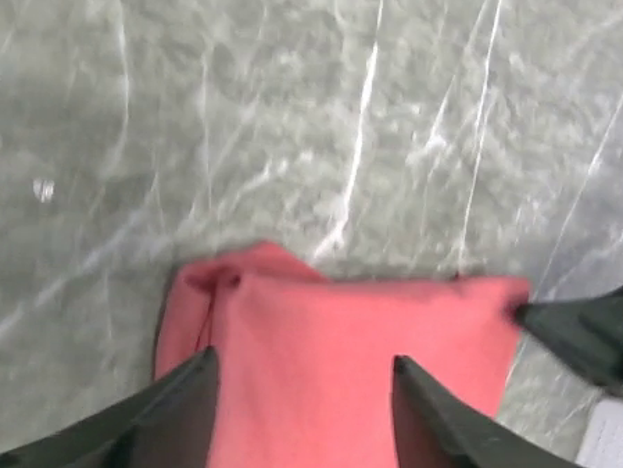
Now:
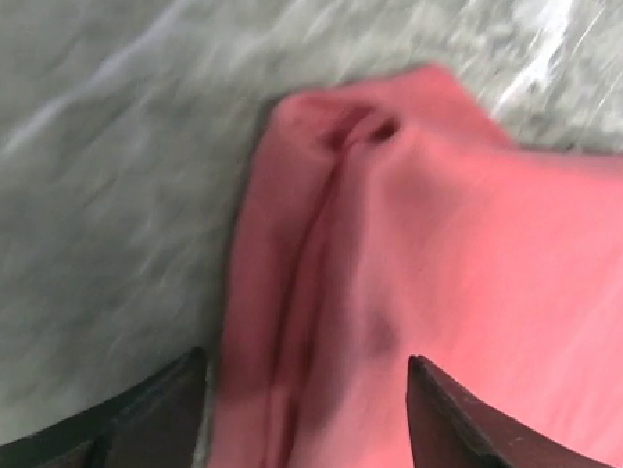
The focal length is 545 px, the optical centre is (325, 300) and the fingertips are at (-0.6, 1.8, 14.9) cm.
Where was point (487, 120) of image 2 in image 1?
[308, 267]
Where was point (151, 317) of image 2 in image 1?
[108, 392]
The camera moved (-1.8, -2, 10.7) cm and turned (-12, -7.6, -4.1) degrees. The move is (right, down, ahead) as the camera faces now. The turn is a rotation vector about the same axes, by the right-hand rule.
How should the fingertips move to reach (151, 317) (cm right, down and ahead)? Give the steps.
Match in image 1: (108, 392)
Lens distortion: small
Without the rotation = (108, 392) rotated by (12, 7.6, 4.1) degrees = (188, 263)
Shift in y = 263 − 317 = -54 px
Pixels from centre = 263 − 300 = -37 px
Depth = (focal length × move down − pixels from centre × move ahead) ÷ shift = (545 × (-2) − (-37) × 10.7) ÷ (-54) = (-1090 − (-395.9)) ÷ (-54) = -694.1 ÷ (-54) = 12.9 cm
Right of the camera = (x − centre x) × depth ÷ focal length = (151 − 325) × 12.9 ÷ 545 = -4.1 cm
Down from the camera = (y − centre y) × depth ÷ focal length = (317 − 300) × 12.9 ÷ 545 = 0.4 cm
From the fingertips = (right, down, depth) − fingertips = (-4.1, 0.4, 12.9) − (-0.6, 1.8, 14.9) = (-3.5, -1.4, -2.0) cm
Between the fingers? no
